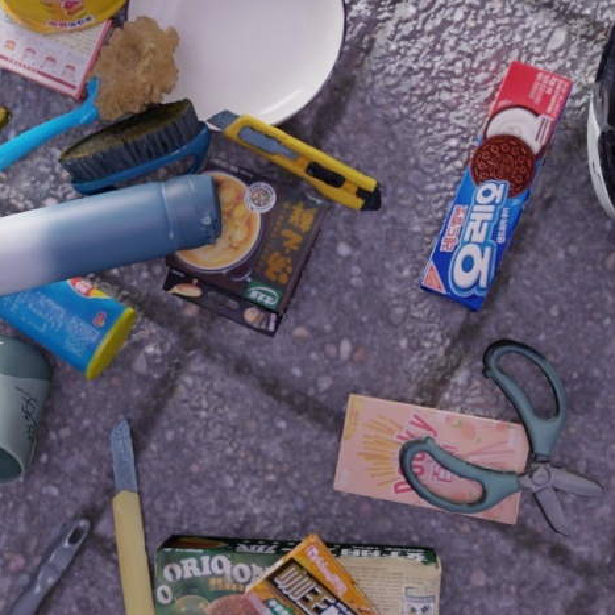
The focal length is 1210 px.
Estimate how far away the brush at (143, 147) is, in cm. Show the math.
Opposite edges: (60, 163), (209, 131)
Real size across the line of sight ~ 13.1 cm
Apparent size = sqrt((209 - 60)**2 + (163 - 131)**2) = 152 px
Depth = focal length * real size / apparent size = 1210 * 13.1 / 152 = 104.3 cm
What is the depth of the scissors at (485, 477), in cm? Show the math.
Opposite edges: (551, 363), (429, 504)
Real size across the line of sight ~ 15.5 cm
Apparent size = sqrt((551 - 429)**2 + (504 - 363)**2) = 186 px
Depth = focal length * real size / apparent size = 1210 * 15.5 / 186 = 100.8 cm
